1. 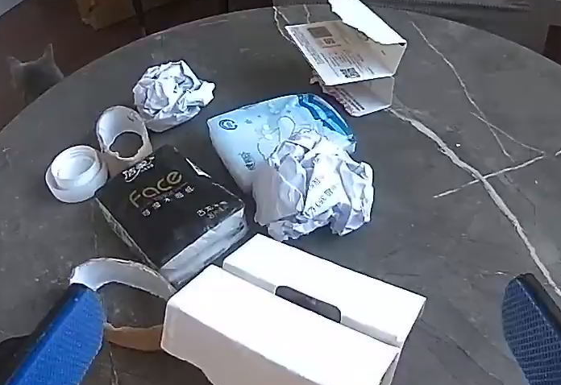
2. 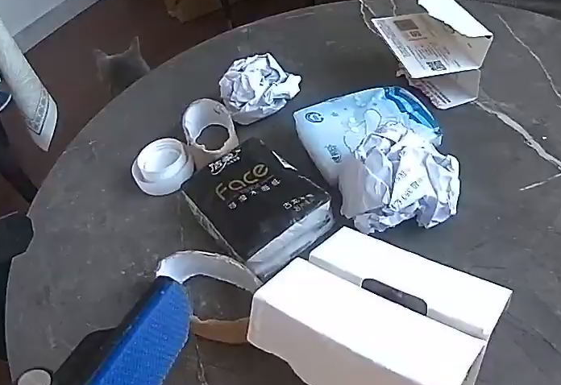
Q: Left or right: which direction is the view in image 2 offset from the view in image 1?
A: left
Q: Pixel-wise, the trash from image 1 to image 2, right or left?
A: right
